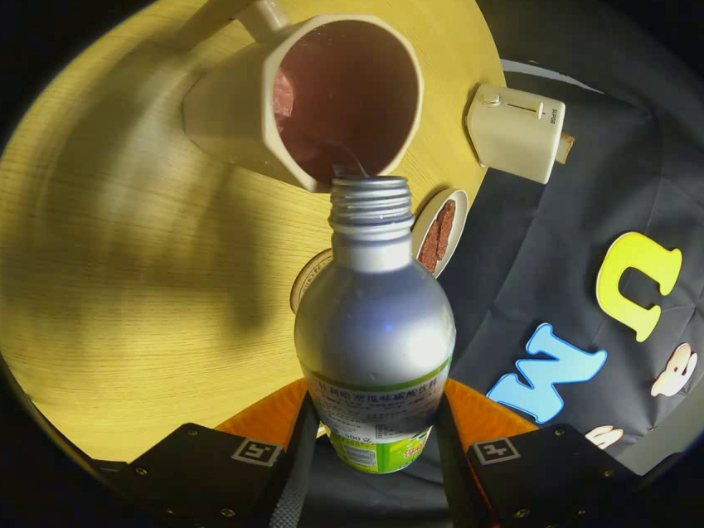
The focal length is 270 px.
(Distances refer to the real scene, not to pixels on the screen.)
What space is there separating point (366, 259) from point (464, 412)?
8.7cm

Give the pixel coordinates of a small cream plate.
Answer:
(454,234)

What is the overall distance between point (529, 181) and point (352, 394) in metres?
0.80

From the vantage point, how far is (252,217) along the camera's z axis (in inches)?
8.55

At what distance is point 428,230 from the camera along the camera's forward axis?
40.7cm

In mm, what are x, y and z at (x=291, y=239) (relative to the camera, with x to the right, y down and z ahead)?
(-60, -27, 264)

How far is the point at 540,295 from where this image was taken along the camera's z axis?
0.60 m

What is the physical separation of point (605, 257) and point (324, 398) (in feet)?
2.65

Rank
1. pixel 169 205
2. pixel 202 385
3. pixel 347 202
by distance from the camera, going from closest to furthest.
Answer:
1. pixel 347 202
2. pixel 169 205
3. pixel 202 385

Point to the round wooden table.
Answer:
(116, 251)

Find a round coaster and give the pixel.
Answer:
[308, 276]

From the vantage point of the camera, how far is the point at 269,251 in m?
0.25

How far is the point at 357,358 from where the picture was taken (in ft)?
0.26

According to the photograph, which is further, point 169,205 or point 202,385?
point 202,385

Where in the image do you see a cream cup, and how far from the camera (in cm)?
(306, 99), 15.2 cm

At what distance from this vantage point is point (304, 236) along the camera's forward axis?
0.28 meters

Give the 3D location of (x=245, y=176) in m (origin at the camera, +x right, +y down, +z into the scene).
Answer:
(-0.086, -0.079, 0.194)

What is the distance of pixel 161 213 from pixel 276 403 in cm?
15.8

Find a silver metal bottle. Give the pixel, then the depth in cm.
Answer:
(375, 310), 8.1 cm

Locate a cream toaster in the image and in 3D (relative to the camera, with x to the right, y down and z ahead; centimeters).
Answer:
[516,133], at (26.8, -25.9, 34.6)

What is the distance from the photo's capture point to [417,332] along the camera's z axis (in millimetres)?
82

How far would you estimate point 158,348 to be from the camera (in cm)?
18.4

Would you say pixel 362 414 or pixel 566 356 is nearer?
pixel 362 414
